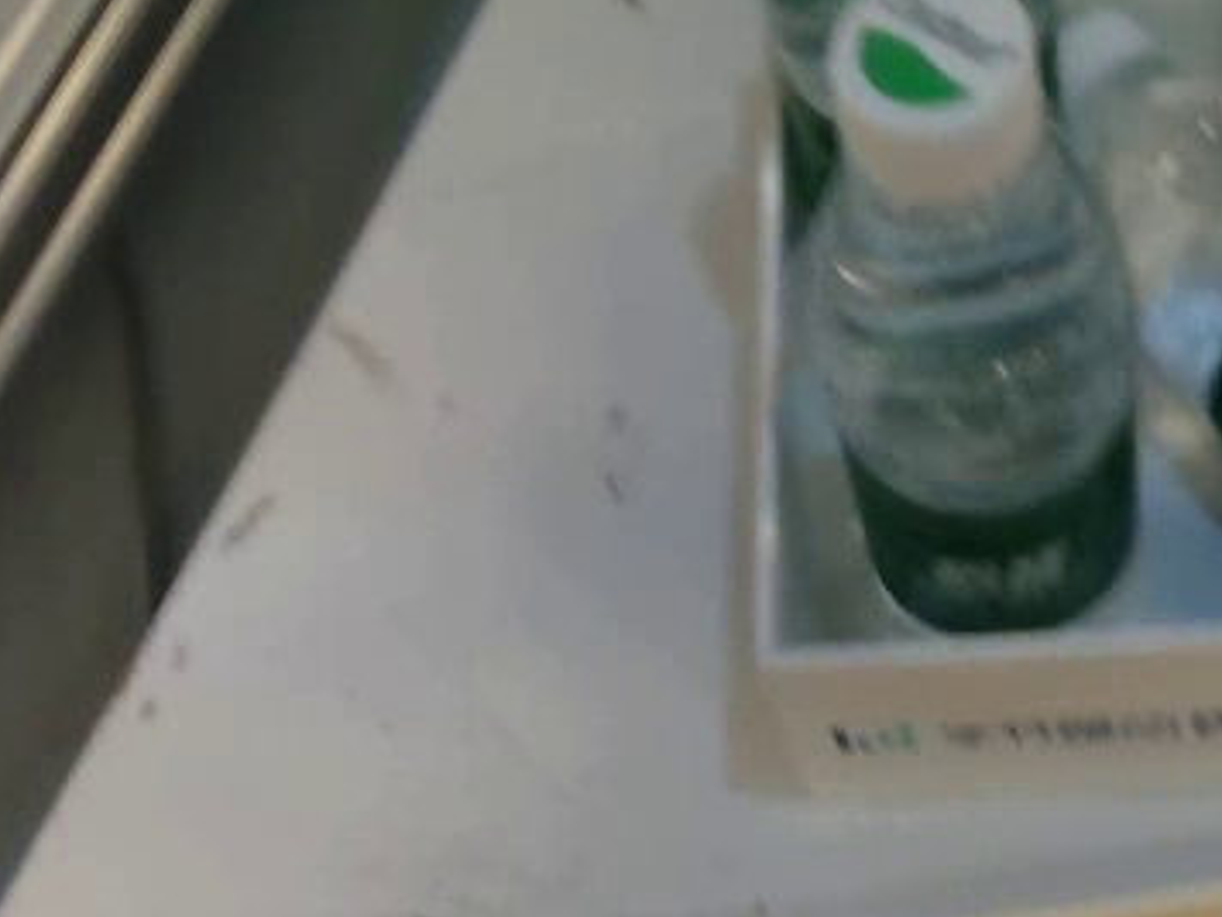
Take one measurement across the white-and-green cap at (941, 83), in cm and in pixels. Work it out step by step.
Actual span ~ 3.1 cm
Edge pixels: (834, 101), (1037, 67)
Span in pixels = sqrt((1037 - 834)**2 + (101 - 67)**2) = 206 px
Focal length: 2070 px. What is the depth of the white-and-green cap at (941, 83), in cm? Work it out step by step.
Distance from the camera = focal length * actual span / span in pixels = 2070 * 3.1 / 206 = 31.2 cm
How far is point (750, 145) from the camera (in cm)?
55.3
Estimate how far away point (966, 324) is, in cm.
35.3
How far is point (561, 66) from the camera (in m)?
0.574
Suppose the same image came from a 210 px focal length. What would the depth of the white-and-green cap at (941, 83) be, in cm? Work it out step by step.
Distance from the camera = focal length * actual span / span in pixels = 210 * 3.1 / 206 = 3.2 cm
